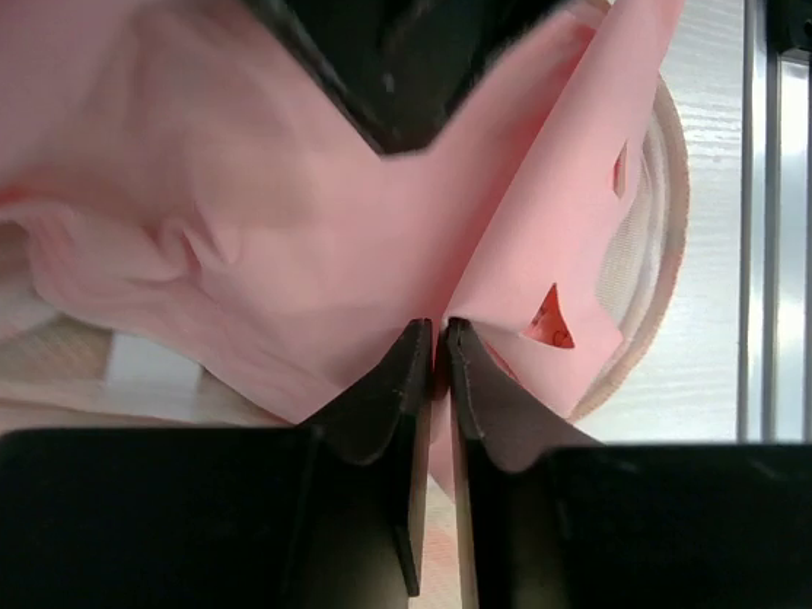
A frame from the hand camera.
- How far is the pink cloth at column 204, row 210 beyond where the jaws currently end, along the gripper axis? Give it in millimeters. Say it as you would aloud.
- Twelve millimetres.
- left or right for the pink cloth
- Left.
